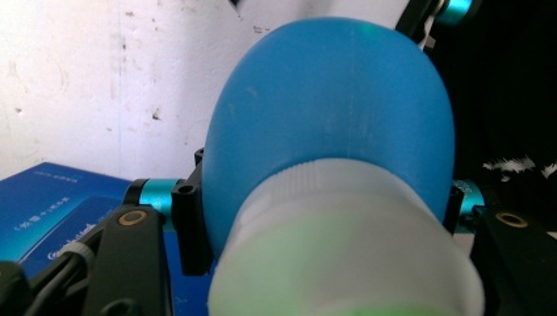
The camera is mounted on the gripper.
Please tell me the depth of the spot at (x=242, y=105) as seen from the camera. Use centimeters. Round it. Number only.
9
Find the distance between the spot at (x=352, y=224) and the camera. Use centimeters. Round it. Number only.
6
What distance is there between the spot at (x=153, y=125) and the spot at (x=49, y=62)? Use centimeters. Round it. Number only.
12
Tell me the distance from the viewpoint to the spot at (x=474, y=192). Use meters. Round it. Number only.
0.11
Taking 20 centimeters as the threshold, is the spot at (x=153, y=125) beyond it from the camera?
Yes.
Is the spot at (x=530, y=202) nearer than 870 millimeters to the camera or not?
Yes.
